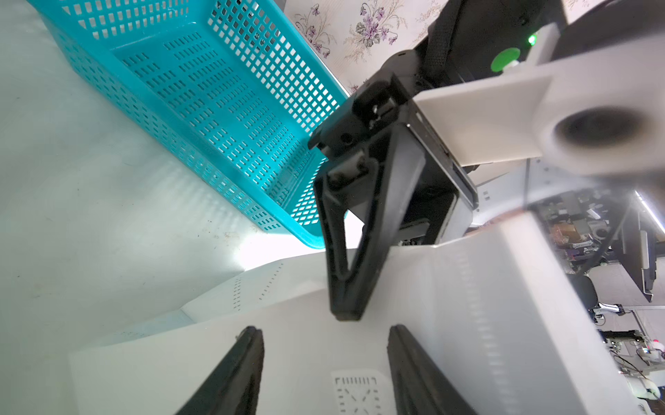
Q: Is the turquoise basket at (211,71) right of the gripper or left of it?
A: left
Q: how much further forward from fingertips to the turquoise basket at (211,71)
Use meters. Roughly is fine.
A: approx. 0.34 m
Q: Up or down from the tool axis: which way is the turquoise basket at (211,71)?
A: up
